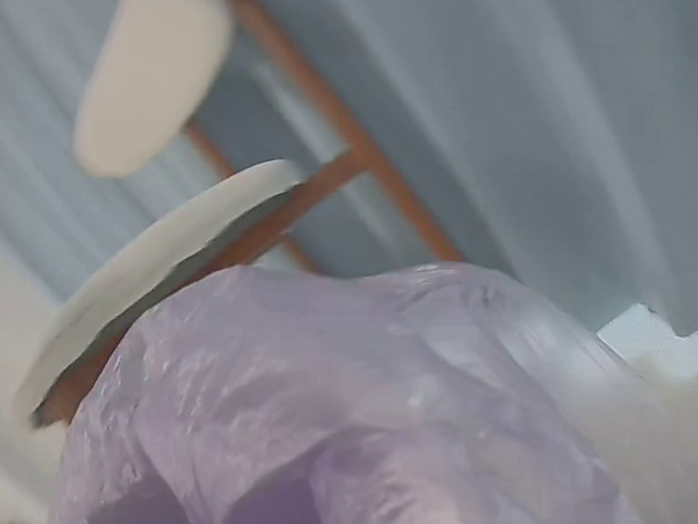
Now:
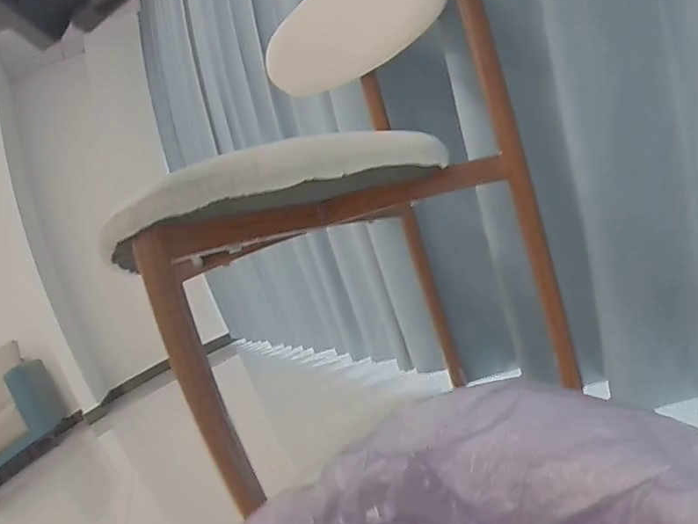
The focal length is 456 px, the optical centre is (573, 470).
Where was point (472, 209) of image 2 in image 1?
[347, 210]
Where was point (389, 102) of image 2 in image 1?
[224, 144]
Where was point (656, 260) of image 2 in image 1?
[545, 188]
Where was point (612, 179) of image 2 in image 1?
[470, 126]
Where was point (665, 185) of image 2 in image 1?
[525, 111]
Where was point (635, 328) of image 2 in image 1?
[549, 261]
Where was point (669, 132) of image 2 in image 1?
[510, 56]
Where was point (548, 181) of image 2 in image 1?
[409, 151]
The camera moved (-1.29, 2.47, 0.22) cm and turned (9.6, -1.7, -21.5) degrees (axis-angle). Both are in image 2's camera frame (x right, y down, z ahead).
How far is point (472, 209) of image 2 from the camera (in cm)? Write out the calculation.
In image 1: (347, 210)
Lens distortion: too large to triangulate
Depth ≈ 70.8 cm
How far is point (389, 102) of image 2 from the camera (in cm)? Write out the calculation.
In image 1: (224, 144)
Lens distortion: too large to triangulate
Depth ≈ 58.9 cm
